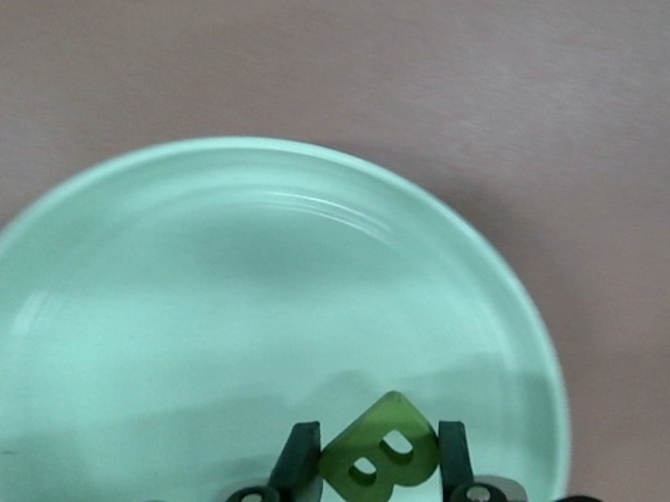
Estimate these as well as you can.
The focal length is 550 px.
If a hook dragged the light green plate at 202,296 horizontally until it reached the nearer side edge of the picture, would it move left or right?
left

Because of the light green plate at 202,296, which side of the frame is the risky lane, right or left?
left

